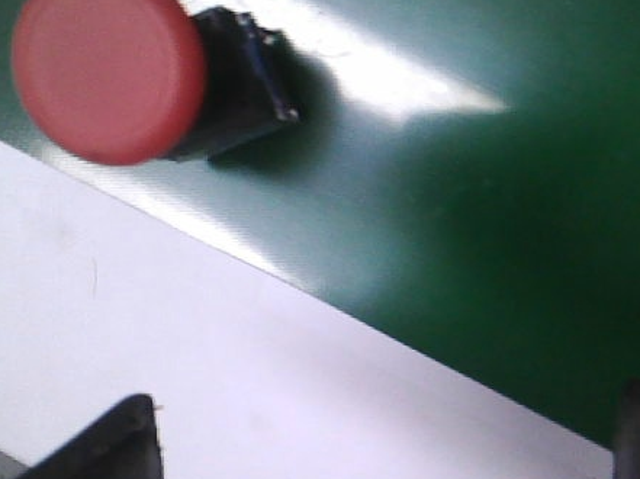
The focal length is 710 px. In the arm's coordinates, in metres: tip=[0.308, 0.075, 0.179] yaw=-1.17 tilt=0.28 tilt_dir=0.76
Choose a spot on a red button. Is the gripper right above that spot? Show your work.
Red button: at (106, 47)
Going straight down, the gripper lands at: (431, 326)
Gap right in the picture ≈ -0.057 m
Gap up in the picture ≈ 0.070 m
Picture right, in the arm's axes = (cos(yaw), sin(yaw)) = (cos(-1.17), sin(-1.17)) = (0.390, -0.921)
Picture up, in the arm's axes = (-sin(yaw), cos(yaw)) = (0.921, 0.390)
Move = gap right × picture right + gap up × picture up = -0.057 × (0.390, -0.921) + 0.070 × (0.921, 0.390) = (0.042, 0.080) m
Goal = tip + move = (0.308, 0.075) + (0.042, 0.080) = (0.350, 0.155) m
Distance to move = √(0.042² + 0.080²) = 0.090 m
Lined up (within 0.02 m)? 0.090 ≥ 0.02, so no
